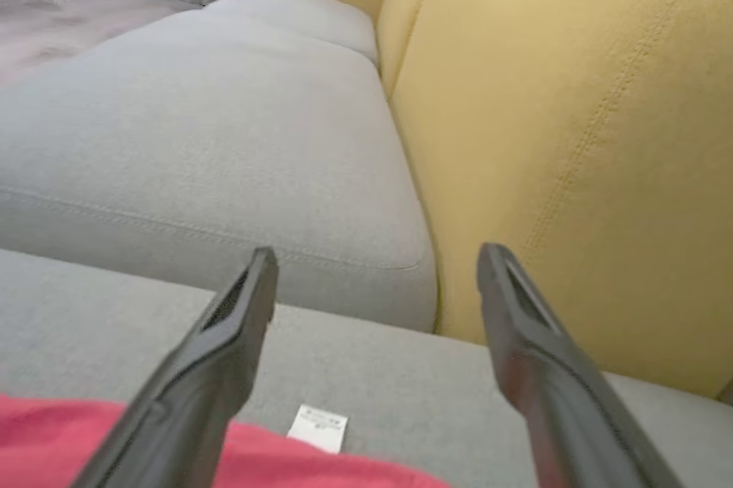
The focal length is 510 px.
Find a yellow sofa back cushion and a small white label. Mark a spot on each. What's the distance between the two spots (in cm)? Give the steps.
Yellow sofa back cushion: at (613, 146), depth ≈ 40.1 cm
Small white label: at (319, 427), depth ≈ 25.0 cm
Gap across the image ≈ 27.1 cm
Depth gap = 40.1 - 25.0 = 15.1 cm
Total distance = √(gap across the image² + depth gap²) = √(27.1² + 15.1²) = 31.0 cm
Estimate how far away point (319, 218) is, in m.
0.511
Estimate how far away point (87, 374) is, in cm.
24.0
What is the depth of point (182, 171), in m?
0.500
